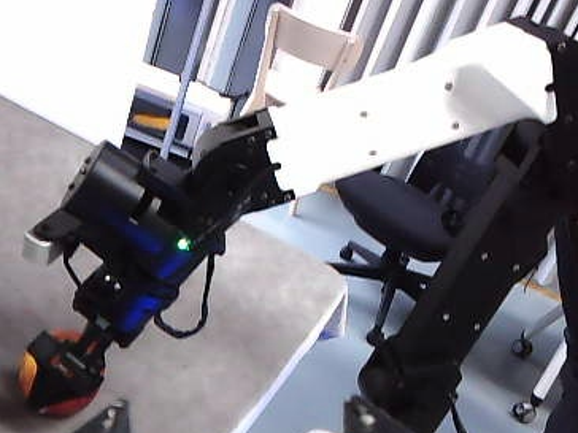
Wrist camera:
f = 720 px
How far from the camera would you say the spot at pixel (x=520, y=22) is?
It's roughly 21.3 inches from the lens.
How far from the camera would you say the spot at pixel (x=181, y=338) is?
It's roughly 31.2 inches from the lens.
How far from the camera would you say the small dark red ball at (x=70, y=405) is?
It's roughly 24.0 inches from the lens.
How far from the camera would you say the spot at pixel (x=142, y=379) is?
It's roughly 27.9 inches from the lens.
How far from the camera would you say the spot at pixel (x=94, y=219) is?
It's roughly 20.7 inches from the lens.
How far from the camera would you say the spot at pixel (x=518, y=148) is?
It's roughly 23.5 inches from the lens.
